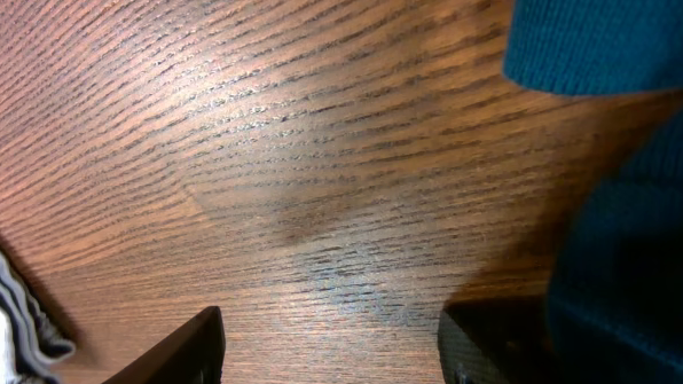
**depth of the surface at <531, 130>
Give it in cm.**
7.0

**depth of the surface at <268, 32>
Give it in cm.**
7.9

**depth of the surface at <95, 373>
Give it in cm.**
18.2

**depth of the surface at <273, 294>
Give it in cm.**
11.4

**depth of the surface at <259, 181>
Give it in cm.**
9.7

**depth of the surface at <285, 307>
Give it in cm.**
11.4

